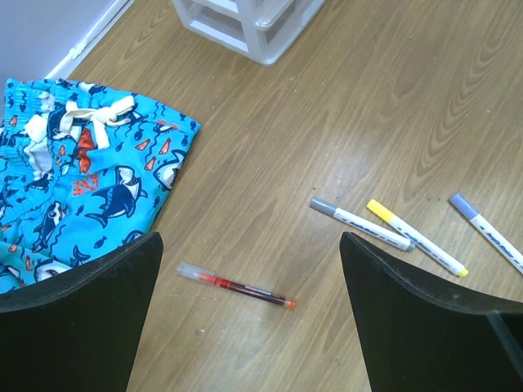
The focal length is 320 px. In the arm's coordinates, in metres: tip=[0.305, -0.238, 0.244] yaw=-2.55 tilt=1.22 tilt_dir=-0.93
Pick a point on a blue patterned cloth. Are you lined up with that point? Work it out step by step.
Blue patterned cloth: at (93, 154)
Going straight down, the gripper lands at: (287, 283)
Gap right in the image ≈ -0.229 m
Gap up in the image ≈ 0.151 m
Image right, in the arm's axes = (cos(yaw), sin(yaw)) = (cos(-2.55), sin(-2.55)) = (-0.830, -0.558)
Image up, in the arm's axes = (-sin(yaw), cos(yaw)) = (0.558, -0.830)
Move = gap right * image right + gap up * image up = -0.229 * (-0.830, -0.558) + 0.151 * (0.558, -0.830) = (0.274, 0.002) m
Target = tip + move = (0.305, -0.238) + (0.274, 0.002) = (0.579, -0.236) m
Distance to move = sqrt(0.274^2 + 0.002^2) = 0.274 m
Lined up (within 0.02 m)? 0.274 >= 0.02, so no
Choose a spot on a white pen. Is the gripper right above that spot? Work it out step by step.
White pen: at (328, 208)
Going straight down, the gripper lands at: (287, 283)
Gap right in the image ≈ 0.050 m
Gap up in the image ≈ 0.082 m
Image right, in the arm's axes = (cos(yaw), sin(yaw)) = (cos(-2.55), sin(-2.55)) = (-0.830, -0.558)
Image up, in the arm's axes = (-sin(yaw), cos(yaw)) = (0.558, -0.830)
Move = gap right * image right + gap up * image up = 0.050 * (-0.830, -0.558) + 0.082 * (0.558, -0.830) = (0.004, -0.096) m
Target = tip + move = (0.305, -0.238) + (0.004, -0.096) = (0.309, -0.334) m
Distance to move = sqrt(0.004^2 + (-0.096)^2) = 0.096 m
Lined up (within 0.02 m)? 0.096 >= 0.02, so no
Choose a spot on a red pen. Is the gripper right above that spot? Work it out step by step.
Red pen: at (185, 269)
Going straight down, the gripper lands at: (287, 283)
Gap right in the image ≈ -0.118 m
Gap up in the image ≈ 0.017 m
Image right, in the arm's axes = (cos(yaw), sin(yaw)) = (cos(-2.55), sin(-2.55)) = (-0.830, -0.558)
Image up, in the arm's axes = (-sin(yaw), cos(yaw)) = (0.558, -0.830)
Move = gap right * image right + gap up * image up = -0.118 * (-0.830, -0.558) + 0.017 * (0.558, -0.830) = (0.107, 0.052) m
Target = tip + move = (0.305, -0.238) + (0.107, 0.052) = (0.412, -0.186) m
Distance to move = sqrt(0.107^2 + 0.052^2) = 0.119 m
Lined up (within 0.02 m)? 0.119 >= 0.02, so no
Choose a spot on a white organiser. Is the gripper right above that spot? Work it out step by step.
White organiser: at (258, 28)
Going straight down, the gripper lands at: (287, 283)
Gap right in the image ≈ -0.019 m
Gap up in the image ≈ 0.290 m
Image right, in the arm's axes = (cos(yaw), sin(yaw)) = (cos(-2.55), sin(-2.55)) = (-0.830, -0.558)
Image up, in the arm's axes = (-sin(yaw), cos(yaw)) = (0.558, -0.830)
Move = gap right * image right + gap up * image up = -0.019 * (-0.830, -0.558) + 0.290 * (0.558, -0.830) = (0.178, -0.230) m
Target = tip + move = (0.305, -0.238) + (0.178, -0.230) = (0.483, -0.468) m
Distance to move = sqrt(0.178^2 + (-0.230)^2) = 0.291 m
Lined up (within 0.02 m)? 0.291 >= 0.02, so no
